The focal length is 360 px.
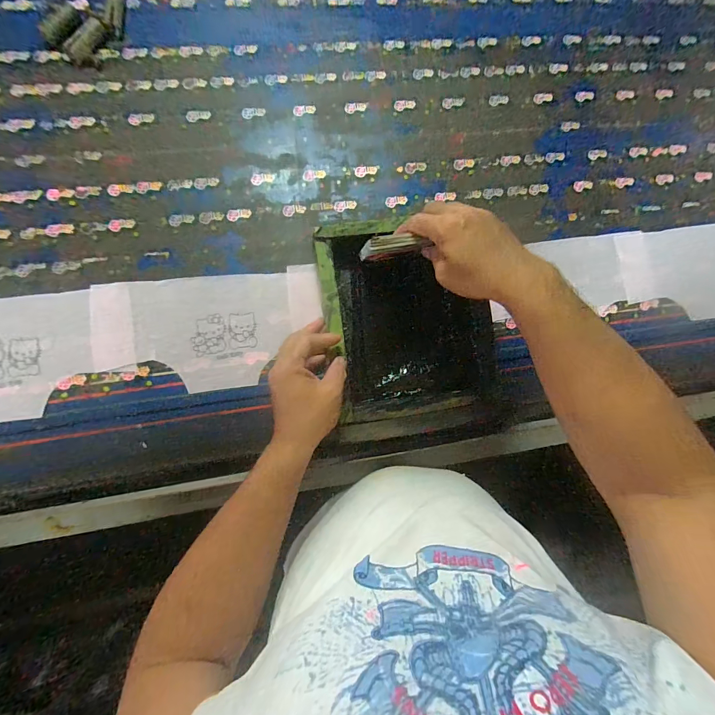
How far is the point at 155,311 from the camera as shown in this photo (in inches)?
19.28

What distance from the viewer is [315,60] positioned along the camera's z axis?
549mm

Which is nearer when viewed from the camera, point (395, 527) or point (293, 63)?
point (395, 527)

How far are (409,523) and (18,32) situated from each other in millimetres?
825

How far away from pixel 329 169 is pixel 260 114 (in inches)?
5.11

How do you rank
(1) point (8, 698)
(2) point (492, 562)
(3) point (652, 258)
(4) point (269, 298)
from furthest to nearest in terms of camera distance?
(1) point (8, 698) → (3) point (652, 258) → (4) point (269, 298) → (2) point (492, 562)

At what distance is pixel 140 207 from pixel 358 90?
36.3 centimetres

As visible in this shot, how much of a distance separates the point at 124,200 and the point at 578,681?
678mm

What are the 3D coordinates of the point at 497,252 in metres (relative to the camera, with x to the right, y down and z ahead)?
(0.140, -0.105, 0.352)

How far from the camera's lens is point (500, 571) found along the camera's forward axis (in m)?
0.32

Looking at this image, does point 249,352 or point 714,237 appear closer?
point 249,352

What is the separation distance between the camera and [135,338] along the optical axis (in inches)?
19.06

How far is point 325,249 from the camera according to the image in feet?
1.55

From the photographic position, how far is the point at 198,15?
1.808 feet

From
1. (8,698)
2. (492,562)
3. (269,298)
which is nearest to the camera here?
(492,562)

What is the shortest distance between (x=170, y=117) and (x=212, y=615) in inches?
24.62

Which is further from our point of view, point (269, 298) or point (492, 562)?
point (269, 298)

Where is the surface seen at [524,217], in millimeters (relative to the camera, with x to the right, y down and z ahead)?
(259, -217, 546)

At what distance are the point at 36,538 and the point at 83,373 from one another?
0.717 ft

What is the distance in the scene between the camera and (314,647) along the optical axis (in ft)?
0.83

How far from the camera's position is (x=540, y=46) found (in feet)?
1.91

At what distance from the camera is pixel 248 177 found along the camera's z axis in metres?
0.52

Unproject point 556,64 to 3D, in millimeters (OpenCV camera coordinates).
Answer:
(332, -488, 585)
